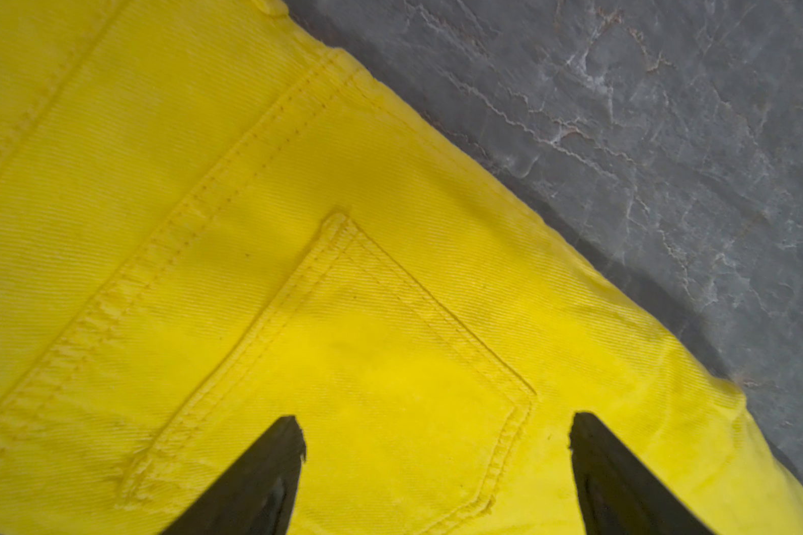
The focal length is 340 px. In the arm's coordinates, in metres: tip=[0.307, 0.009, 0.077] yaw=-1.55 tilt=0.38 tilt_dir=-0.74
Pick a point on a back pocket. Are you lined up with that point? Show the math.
Back pocket: pixel (358, 365)
Going straight down, the gripper lands at: (394, 350)
Error right in the image ≈ -0.015 m
Error up in the image ≈ -0.006 m
Image right, in the arm's axes = (cos(yaw), sin(yaw)) = (cos(-1.55), sin(-1.55)) = (0.021, -1.000)
Image up, in the arm's axes = (-sin(yaw), cos(yaw)) = (1.000, 0.021)
Move = error right × image right + error up × image up = -0.015 × (0.021, -1.000) + (-0.006) × (1.000, 0.021) = (-0.006, 0.015) m
Goal = tip + move = (0.307, 0.009) + (-0.006, 0.015) = (0.301, 0.024) m
Distance to move = √((-0.006)² + 0.015²) = 0.016 m
Lined up (within 0.02 m)? 0.016 < 0.02, so yes
